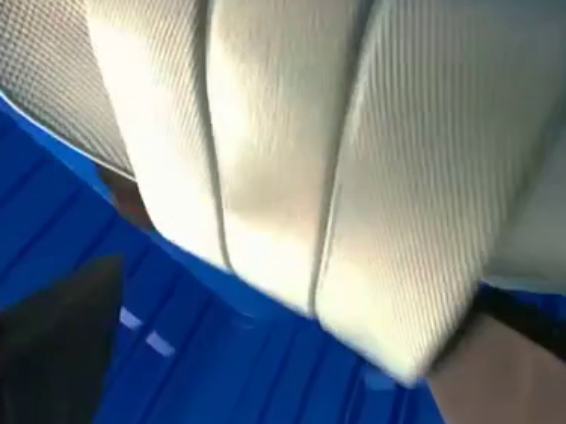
Operator: Estimate the distance between the camera and the green slide at [314, 116].
Robot: 0.076 m
Operator: What depth would a depth sensor at the camera report for the point at [189, 116]?
Robot: 0.084 m
Operator: Which is the more distant of the point at [212, 281] and the point at [334, 216]?
Robot: the point at [212, 281]
Operator: Less than 0.05 m between the lens and the point at [421, 255]? Reply YES or NO.
Robot: NO
